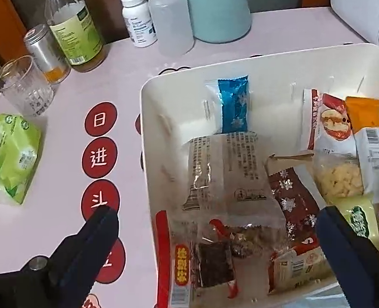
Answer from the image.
(1) Does the green tissue pack at (5,157) or the squeeze bottle at (171,22) sit farther from the camera? Tell me briefly.
Solution: My answer is the squeeze bottle.
(2) How much is the distance from the green-label bottle at (74,30) to the pill bottle at (139,18)? I need it in cm. Tell me briefly.
Solution: About 10.9 cm apart.
(3) The can at (44,52) or the white bin at (259,67): which one is farther away from the camera? Tell me briefly.
Solution: The can is further.
(4) Let me know the depth of pixel (0,133). I need it in cm. Tell me briefly.
Solution: Estimated at 32.4 cm.
(5) How far does the white bin at (259,67) sit from the green tissue pack at (5,157)? I need it in cm. Tell me briefly.
Solution: Around 36.9 cm, point to point.
